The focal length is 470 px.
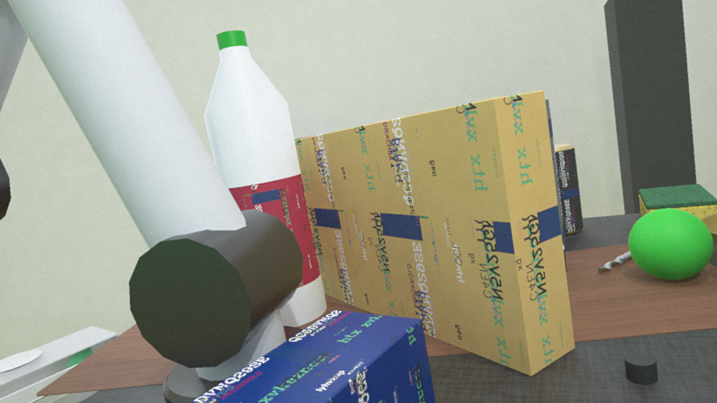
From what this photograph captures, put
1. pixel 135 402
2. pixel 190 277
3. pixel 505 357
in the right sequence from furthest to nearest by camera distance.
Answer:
pixel 135 402, pixel 505 357, pixel 190 277

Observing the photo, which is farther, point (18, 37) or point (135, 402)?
point (135, 402)

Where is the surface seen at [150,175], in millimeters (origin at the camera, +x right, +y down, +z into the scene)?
(-138, -17, 313)

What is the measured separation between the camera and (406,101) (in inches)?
109.72

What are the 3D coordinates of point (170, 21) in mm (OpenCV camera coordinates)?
(-1037, -993, 2590)

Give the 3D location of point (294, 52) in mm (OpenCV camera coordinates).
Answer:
(-363, -851, 2683)

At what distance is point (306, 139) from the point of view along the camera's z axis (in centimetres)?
52.8

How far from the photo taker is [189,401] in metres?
0.310

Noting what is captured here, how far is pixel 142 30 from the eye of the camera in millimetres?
2580

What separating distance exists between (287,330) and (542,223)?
22.0 cm

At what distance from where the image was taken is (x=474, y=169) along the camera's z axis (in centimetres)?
32.7

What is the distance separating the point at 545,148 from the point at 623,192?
2202 millimetres

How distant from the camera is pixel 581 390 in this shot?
302mm

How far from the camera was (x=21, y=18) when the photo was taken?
0.319m

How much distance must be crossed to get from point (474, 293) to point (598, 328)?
11.2 cm

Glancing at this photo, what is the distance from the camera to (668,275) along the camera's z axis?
428mm

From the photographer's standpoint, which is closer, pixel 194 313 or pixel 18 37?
pixel 194 313

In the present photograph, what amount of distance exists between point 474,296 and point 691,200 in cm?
39.0

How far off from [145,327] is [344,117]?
98.79 inches

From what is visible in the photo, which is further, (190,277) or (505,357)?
(505,357)

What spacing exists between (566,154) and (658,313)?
0.959 ft

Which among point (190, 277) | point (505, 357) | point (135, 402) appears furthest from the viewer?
point (135, 402)

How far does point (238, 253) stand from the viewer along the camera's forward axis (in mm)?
308
